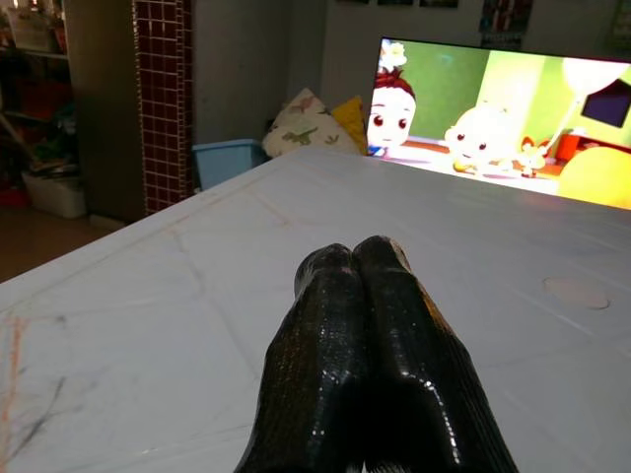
The estimated depth of the spot at pixel (179, 162) from the camera is 123.2 centimeters.
The scene depth at the spot at pixel (529, 322) is 29.5 centimeters.
The offset in depth of the spot at pixel (195, 303) relative to the spot at pixel (199, 421) is 8.3 centimeters.
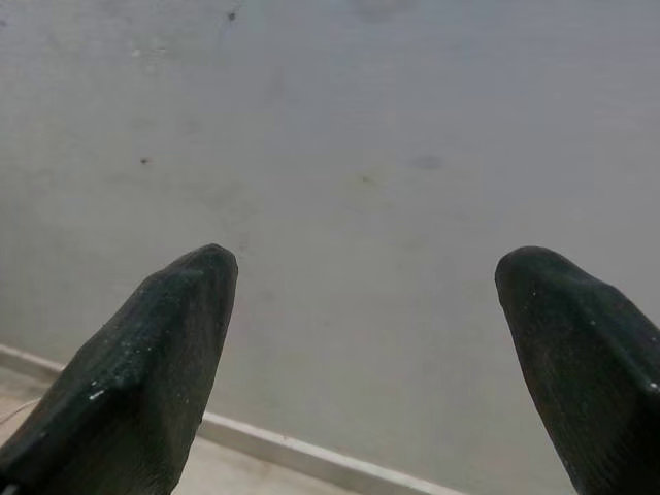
The estimated depth of the spot at pixel (31, 369) from the camera is 102.7 centimeters.
The scene depth at the spot at pixel (551, 50) is 35.9 centimeters.
